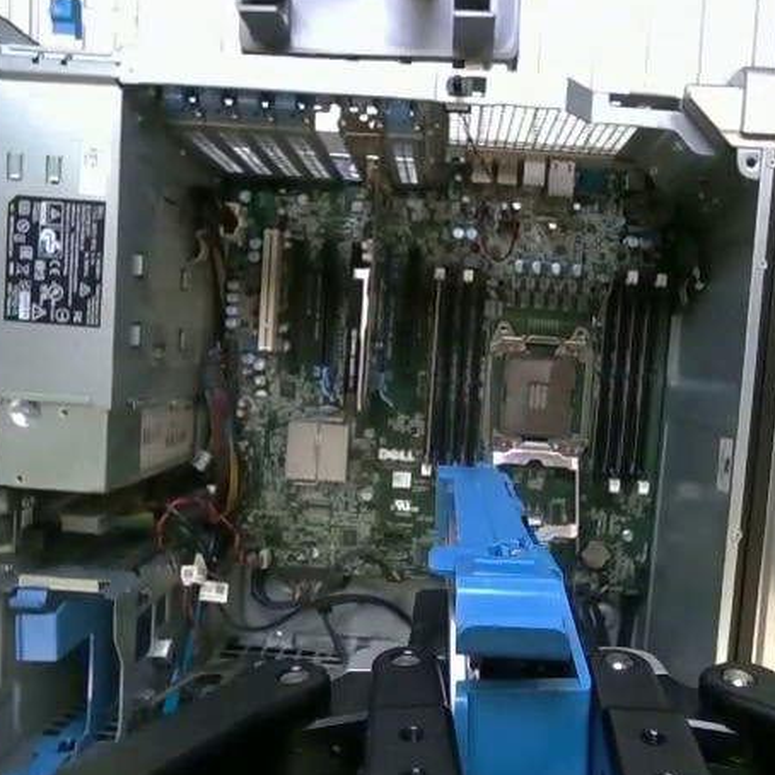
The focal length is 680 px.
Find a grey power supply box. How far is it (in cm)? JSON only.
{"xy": [72, 299], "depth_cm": 34.9}
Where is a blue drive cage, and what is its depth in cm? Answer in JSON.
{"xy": [53, 632], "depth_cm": 36.8}
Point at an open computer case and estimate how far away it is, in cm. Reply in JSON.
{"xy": [712, 417], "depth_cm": 40.9}
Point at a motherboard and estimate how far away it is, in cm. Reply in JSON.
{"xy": [407, 384], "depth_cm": 50.1}
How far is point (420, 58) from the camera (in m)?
0.502
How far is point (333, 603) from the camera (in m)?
0.507
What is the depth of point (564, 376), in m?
0.500
